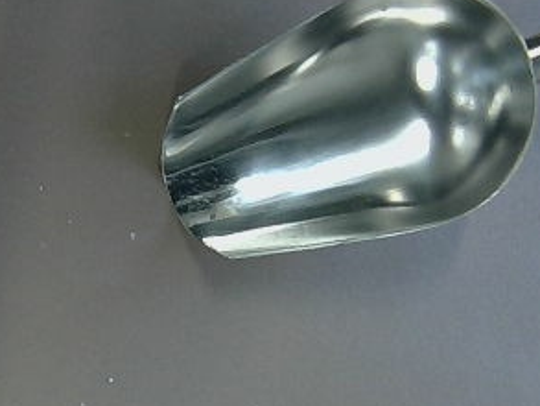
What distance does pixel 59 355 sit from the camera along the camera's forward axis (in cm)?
35.3

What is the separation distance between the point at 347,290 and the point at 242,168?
0.073 metres

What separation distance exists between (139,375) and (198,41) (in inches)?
5.75

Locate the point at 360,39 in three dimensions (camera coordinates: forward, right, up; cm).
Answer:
(36.0, 3.5, 6.5)

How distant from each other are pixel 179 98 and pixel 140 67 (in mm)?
24

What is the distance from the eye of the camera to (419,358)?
0.385 m

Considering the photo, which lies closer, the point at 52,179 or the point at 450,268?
the point at 52,179

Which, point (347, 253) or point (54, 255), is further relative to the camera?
point (347, 253)

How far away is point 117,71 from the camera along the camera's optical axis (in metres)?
0.367

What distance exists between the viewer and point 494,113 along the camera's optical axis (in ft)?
1.190

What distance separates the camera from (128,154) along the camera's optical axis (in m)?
0.366

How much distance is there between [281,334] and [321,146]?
83 millimetres

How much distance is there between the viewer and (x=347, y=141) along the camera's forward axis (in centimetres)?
36.1

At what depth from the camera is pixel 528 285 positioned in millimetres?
398

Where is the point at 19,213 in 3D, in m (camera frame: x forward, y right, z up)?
(0.354, -0.106, -0.004)

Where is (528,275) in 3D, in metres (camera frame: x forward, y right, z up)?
(0.398, 0.114, -0.033)

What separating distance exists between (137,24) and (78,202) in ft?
0.262

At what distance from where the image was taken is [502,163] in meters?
0.361

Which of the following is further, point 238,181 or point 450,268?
point 450,268

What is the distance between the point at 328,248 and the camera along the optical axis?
38.0 centimetres

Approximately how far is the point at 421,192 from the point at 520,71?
2.32 inches
